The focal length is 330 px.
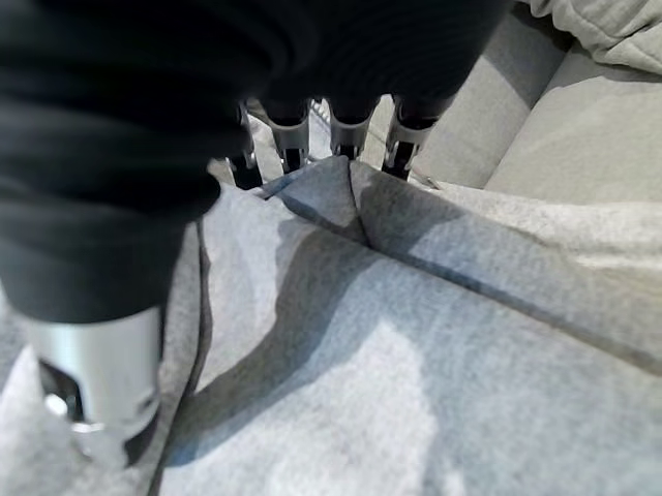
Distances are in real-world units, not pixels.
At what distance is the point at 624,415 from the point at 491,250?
0.153ft

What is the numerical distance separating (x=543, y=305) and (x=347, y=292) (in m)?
0.052

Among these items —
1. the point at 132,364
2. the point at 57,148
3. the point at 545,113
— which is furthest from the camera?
the point at 545,113

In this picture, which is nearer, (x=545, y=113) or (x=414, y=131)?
(x=414, y=131)

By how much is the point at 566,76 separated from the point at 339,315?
1.560 feet

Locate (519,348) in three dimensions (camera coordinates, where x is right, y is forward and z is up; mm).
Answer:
(49, 79, -20)

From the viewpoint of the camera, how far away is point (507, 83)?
0.420 meters

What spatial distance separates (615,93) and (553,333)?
0.373 metres

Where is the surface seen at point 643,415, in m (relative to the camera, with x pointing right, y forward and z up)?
(0.067, 0.065, -0.031)

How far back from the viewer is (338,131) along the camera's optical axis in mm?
142

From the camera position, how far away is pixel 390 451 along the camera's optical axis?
0.083m

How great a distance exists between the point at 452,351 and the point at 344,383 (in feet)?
0.101

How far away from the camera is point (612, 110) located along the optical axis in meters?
0.303

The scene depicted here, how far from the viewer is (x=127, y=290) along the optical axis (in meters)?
0.056

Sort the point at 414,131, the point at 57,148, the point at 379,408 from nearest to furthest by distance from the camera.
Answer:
the point at 57,148 → the point at 379,408 → the point at 414,131

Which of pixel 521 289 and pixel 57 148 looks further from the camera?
pixel 521 289

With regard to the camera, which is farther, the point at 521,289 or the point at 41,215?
the point at 521,289

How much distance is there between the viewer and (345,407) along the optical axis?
92 millimetres

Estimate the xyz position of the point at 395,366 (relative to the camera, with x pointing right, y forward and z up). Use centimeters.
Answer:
(2.2, 9.0, -2.8)

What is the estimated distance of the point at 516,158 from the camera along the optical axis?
39.6 centimetres

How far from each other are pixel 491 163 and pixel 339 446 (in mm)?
445

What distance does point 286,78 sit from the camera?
7.1cm

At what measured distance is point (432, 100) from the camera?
90mm
